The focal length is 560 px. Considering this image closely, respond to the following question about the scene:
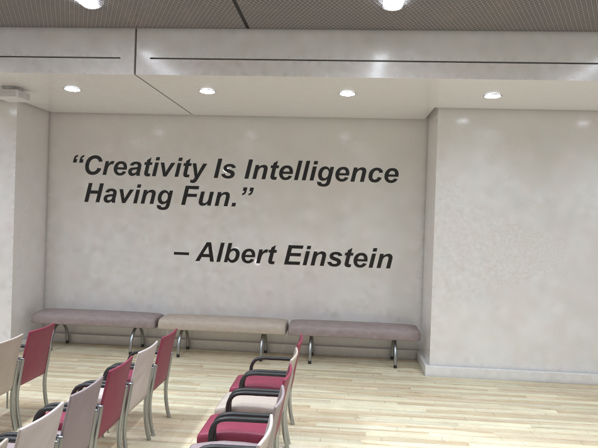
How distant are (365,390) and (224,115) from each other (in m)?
4.44

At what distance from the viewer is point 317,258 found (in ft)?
27.2

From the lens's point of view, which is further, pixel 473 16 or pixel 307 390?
pixel 307 390

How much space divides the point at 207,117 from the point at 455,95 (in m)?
3.73

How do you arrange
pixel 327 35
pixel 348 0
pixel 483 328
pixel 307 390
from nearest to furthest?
pixel 348 0, pixel 327 35, pixel 307 390, pixel 483 328

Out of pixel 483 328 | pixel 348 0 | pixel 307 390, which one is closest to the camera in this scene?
pixel 348 0

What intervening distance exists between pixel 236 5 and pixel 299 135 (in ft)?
10.1

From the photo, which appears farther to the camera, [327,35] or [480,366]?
[480,366]

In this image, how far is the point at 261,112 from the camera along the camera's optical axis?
7.94 meters

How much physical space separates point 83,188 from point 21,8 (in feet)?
11.3

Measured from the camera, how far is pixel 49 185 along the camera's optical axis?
8.59 meters

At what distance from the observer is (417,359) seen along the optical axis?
26.2 ft

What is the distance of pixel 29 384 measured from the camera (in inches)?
253

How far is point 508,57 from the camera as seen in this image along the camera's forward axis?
18.8 ft

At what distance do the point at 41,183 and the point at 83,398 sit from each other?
577 centimetres

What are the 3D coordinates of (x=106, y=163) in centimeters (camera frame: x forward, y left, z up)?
(852, 293, 93)

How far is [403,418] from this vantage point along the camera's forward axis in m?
5.67

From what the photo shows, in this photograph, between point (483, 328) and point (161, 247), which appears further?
point (161, 247)

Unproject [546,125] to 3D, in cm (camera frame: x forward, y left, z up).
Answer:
(717, -320, 127)

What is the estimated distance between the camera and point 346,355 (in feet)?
26.9

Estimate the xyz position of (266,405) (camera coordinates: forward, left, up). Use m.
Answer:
(4.47, 0.26, -1.46)

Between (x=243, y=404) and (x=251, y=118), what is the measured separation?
4914mm

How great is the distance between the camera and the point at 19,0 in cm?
533
